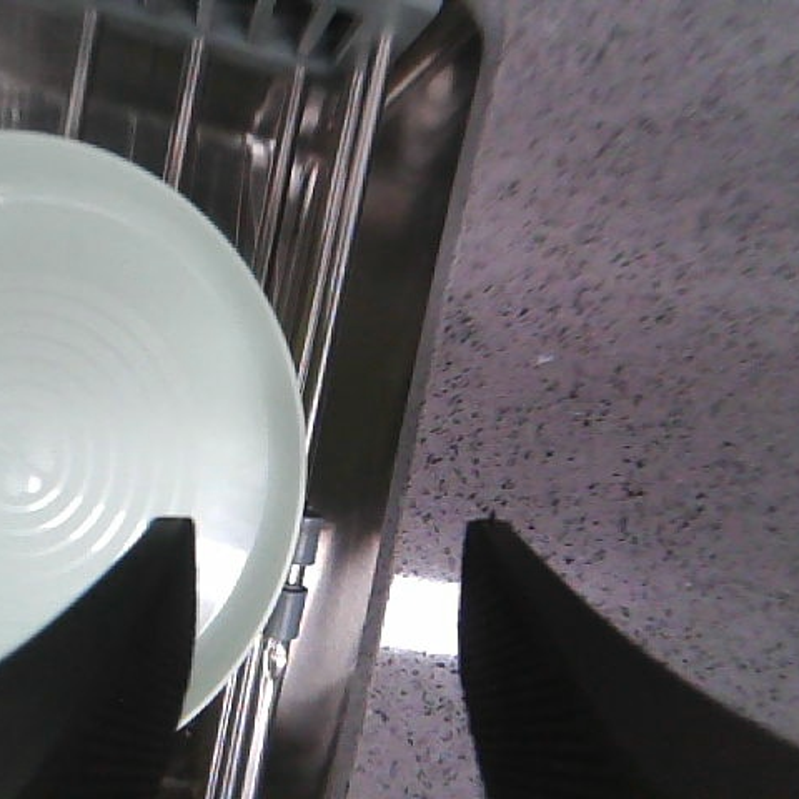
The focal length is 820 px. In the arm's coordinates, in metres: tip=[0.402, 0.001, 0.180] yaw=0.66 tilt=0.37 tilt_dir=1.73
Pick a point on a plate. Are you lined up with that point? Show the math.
Plate: at (49, 365)
Spot straight below the gripper: (250, 459)
Gap right in the picture ≈ -0.059 m
Gap up in the picture ≈ 0.027 m
Picture right, in the arm's axes = (cos(yaw), sin(yaw)) = (cos(0.66), sin(0.66)) = (0.790, 0.613)
Picture up, in the arm's axes = (-sin(yaw), cos(yaw)) = (-0.613, 0.790)
Move = gap right × picture right + gap up × picture up = -0.059 × (0.790, 0.613) + 0.027 × (-0.613, 0.790) = (-0.063, -0.015) m
New position = tip + move = (0.402, 0.001) + (-0.063, -0.015) = (0.339, -0.014) m
Length of the move = √((-0.063)² + (-0.015)²) = 0.065 m
Lined up (within 0.02 m)? 0.065 ≥ 0.02, so no
